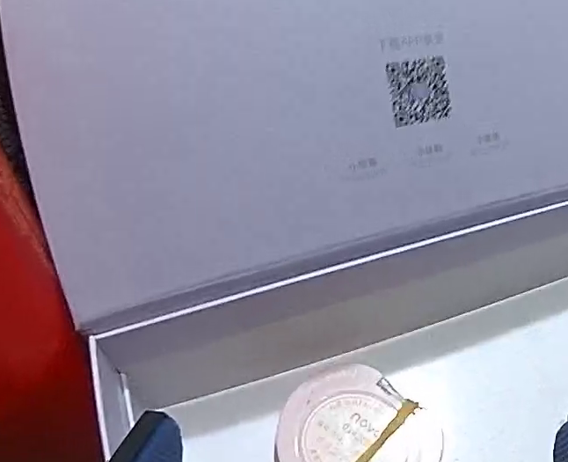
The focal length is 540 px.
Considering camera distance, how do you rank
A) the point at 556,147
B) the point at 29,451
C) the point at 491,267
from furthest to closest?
the point at 491,267 > the point at 556,147 > the point at 29,451

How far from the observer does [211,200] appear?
0.472 feet

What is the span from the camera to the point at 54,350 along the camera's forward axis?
136 millimetres

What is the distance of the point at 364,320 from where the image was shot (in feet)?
0.594

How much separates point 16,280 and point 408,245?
0.363ft

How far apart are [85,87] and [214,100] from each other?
1.37 inches

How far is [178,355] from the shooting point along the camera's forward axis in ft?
0.531

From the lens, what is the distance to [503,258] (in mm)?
179

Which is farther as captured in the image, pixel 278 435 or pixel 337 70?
pixel 278 435

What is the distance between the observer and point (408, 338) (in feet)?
0.647

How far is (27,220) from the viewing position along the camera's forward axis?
13.1 centimetres

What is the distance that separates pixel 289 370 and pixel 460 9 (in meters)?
0.135

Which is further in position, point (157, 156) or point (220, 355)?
point (220, 355)

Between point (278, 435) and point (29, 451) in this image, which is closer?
point (29, 451)

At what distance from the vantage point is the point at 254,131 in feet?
0.467

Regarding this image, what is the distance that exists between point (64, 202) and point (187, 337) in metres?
0.054

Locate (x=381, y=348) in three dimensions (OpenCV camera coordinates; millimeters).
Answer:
(36, 44, 195)

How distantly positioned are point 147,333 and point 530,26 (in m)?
0.150

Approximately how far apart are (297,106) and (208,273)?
0.051m

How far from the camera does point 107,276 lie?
14.2 cm

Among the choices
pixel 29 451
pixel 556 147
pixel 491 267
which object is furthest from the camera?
pixel 491 267

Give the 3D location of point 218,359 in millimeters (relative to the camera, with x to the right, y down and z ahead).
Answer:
(-22, 41, 171)

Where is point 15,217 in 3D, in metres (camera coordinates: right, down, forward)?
(-0.068, -0.004, 0.124)
